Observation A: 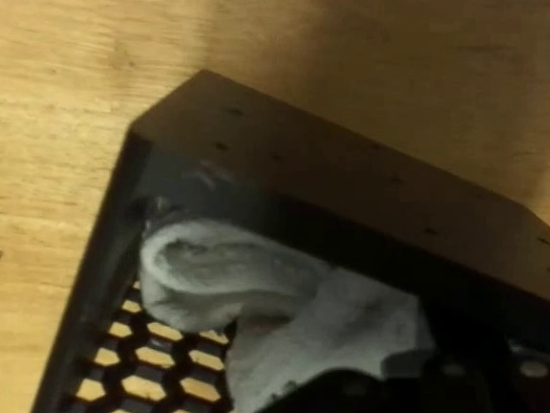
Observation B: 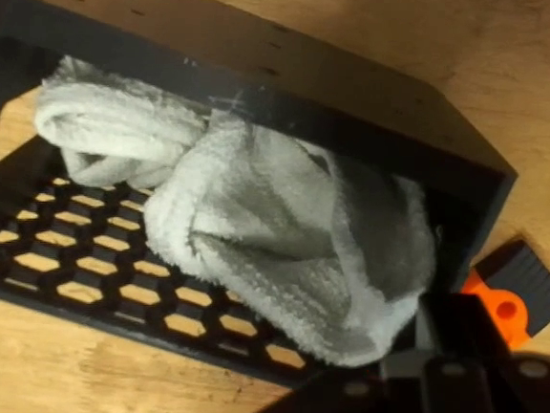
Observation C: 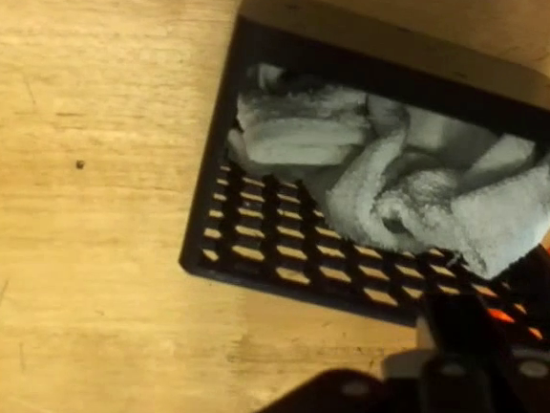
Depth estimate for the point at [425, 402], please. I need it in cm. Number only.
11.1
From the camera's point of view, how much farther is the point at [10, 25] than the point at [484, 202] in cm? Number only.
8.4
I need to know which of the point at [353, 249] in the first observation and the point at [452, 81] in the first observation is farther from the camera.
point at [452, 81] in the first observation
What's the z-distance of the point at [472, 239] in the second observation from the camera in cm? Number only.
18.1
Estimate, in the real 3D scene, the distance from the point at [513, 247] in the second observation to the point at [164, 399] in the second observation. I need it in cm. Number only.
19.0
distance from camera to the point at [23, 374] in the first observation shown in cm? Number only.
30.2
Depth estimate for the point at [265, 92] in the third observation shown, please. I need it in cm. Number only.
27.6
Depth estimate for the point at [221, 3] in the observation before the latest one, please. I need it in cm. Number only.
28.6
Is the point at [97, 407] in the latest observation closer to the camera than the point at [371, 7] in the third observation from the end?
Nope
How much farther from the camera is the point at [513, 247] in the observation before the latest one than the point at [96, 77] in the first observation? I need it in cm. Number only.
5.0
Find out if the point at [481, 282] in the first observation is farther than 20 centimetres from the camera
Nope
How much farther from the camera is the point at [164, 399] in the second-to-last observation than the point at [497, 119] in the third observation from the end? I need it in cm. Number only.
9.2
